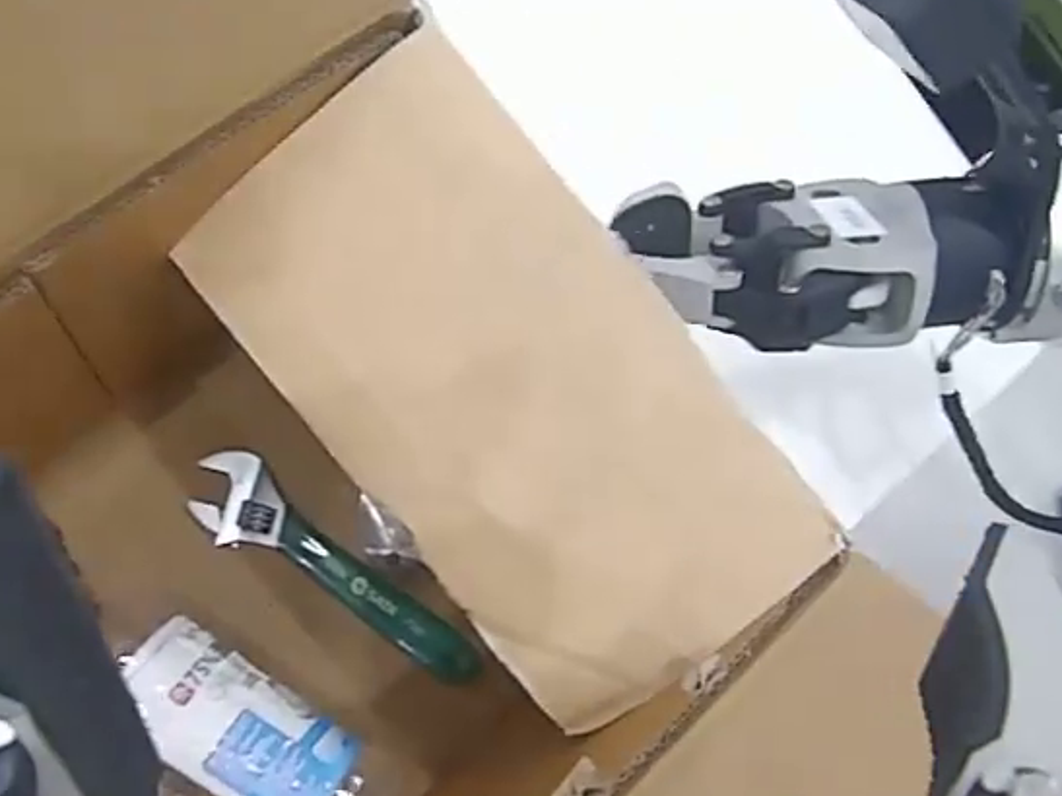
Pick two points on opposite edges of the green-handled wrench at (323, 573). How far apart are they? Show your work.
True size ≈ 13.1 cm
Endpoints: (228, 491), (445, 680)
Size in the image = √((445 − 228)² + (680 − 491)²) = 288 px
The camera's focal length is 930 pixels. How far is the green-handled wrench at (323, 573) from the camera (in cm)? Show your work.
Depth = focal length × true size / size in the image = 930 × 13.1 / 288 = 42.3 cm
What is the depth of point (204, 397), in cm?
43.3
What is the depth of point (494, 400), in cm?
32.4
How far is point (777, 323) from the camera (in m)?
0.335
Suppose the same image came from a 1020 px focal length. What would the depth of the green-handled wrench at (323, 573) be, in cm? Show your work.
Depth = focal length × true size / size in the image = 1020 × 13.1 / 288 = 46.4 cm
